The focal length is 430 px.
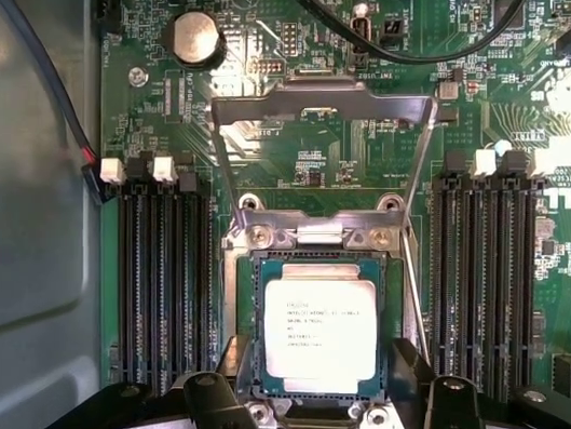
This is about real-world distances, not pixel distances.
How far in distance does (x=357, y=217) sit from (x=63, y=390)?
128 millimetres

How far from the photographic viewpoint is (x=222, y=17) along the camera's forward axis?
0.572ft

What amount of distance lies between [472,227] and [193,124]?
0.117 metres

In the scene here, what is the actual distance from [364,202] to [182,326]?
8.8cm

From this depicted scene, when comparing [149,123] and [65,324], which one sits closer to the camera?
[65,324]

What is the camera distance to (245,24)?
0.569ft

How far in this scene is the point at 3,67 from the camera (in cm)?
12.7

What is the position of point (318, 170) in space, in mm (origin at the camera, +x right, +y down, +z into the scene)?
(13, -17, 169)

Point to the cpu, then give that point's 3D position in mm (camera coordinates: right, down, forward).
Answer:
[321,335], at (13, 46, 159)

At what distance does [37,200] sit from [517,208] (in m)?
0.170

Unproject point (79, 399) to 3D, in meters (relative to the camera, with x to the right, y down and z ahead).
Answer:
(-0.083, 0.075, 0.167)

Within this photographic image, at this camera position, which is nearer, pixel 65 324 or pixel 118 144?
pixel 65 324

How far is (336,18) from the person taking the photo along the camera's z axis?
5.68 inches

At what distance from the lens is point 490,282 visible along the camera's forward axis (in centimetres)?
16.0

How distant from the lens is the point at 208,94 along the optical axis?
17.4 cm

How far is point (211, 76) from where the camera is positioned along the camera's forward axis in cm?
17.4

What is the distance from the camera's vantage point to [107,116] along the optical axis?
0.581ft
